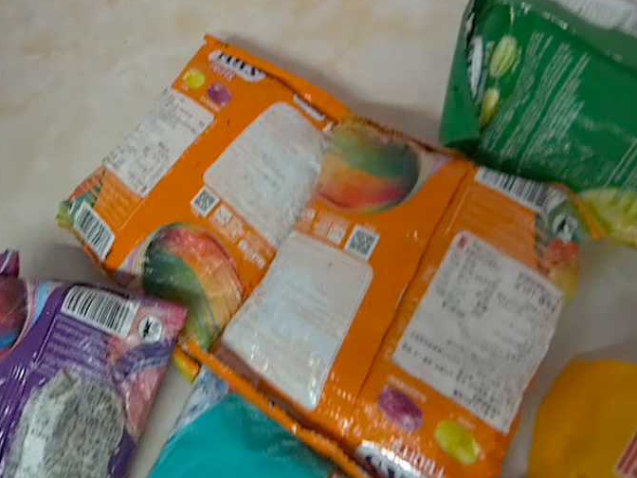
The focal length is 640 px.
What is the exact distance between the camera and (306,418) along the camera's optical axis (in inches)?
10.96

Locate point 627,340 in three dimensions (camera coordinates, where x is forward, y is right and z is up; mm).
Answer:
(296, 123, -36)

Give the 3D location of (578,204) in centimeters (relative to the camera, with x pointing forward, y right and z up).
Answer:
(28.7, 10.4, 1.6)

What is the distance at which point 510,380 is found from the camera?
0.883 feet

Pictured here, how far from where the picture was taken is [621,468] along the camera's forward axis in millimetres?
231

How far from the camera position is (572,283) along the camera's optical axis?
284 mm

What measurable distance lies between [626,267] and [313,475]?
0.159m

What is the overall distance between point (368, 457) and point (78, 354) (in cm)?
13.6

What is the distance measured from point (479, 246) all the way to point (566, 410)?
6.4 centimetres

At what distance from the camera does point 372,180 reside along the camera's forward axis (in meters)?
0.293

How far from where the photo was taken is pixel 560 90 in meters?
0.291

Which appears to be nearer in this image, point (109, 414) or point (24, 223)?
point (109, 414)

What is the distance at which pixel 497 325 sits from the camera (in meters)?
0.275

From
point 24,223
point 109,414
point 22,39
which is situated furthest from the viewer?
point 22,39

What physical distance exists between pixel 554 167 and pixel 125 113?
25.2cm

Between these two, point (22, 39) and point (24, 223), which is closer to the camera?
point (24, 223)

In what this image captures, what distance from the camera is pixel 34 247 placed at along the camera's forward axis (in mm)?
369

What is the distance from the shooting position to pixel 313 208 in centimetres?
30.2

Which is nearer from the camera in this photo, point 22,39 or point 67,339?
point 67,339

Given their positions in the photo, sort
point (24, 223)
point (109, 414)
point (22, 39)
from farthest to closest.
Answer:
point (22, 39) → point (24, 223) → point (109, 414)

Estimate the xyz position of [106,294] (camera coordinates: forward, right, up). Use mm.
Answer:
(303, -105, -25)

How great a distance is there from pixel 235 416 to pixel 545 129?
17.8cm

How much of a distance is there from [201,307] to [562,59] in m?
0.195
